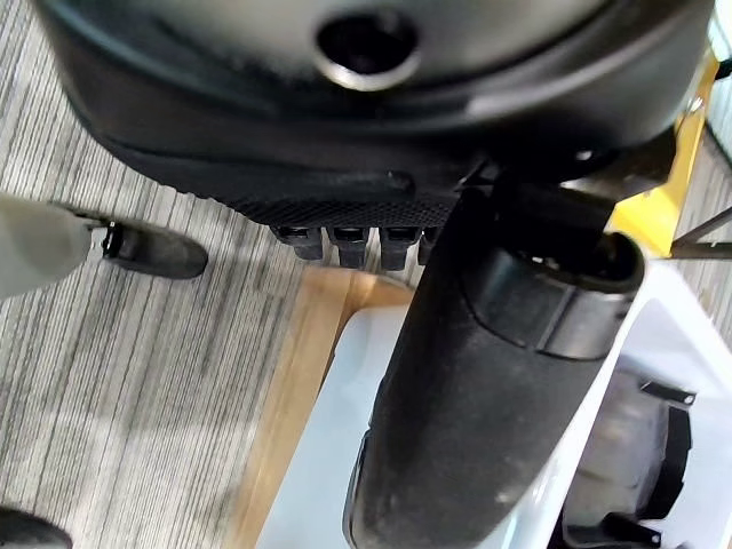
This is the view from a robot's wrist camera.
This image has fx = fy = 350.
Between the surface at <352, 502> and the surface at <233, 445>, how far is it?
Approximately 54.8 centimetres.
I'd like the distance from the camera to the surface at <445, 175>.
Approximately 6.0 centimetres.
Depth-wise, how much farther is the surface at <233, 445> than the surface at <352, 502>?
Approximately 46.0 centimetres.
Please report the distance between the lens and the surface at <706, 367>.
Approximately 26.9 centimetres.
